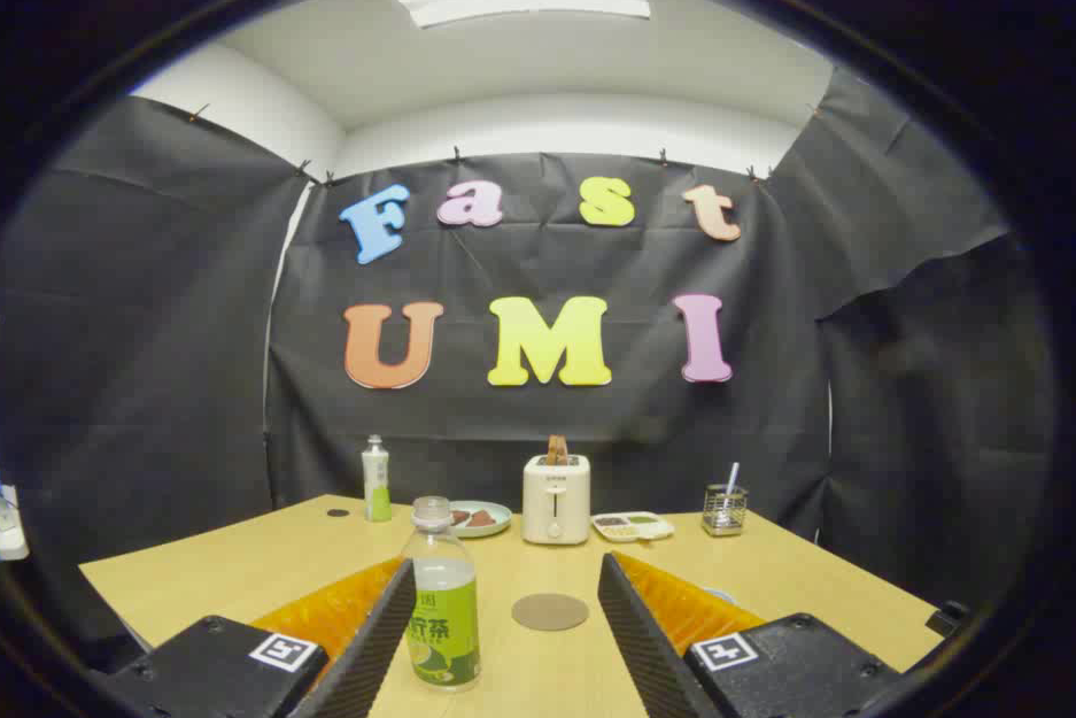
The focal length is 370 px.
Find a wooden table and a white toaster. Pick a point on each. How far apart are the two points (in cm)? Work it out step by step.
Wooden table: pixel (226, 566), depth ≈ 38.7 cm
White toaster: pixel (556, 498), depth ≈ 66.8 cm
Gap in the image plane ≈ 52.8 cm
Depth gap = 66.8 − 38.7 = 28.1 cm
Total distance = √(gap in the image plane² + depth gap²) = √(52.8² + 28.1²) = 59.8 cm
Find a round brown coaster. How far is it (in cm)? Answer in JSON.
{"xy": [550, 612], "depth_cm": 37.9}
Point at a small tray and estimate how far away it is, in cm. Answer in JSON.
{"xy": [632, 524], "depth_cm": 72.3}
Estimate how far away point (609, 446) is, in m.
1.01
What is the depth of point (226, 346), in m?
0.82
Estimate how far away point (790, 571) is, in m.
0.40
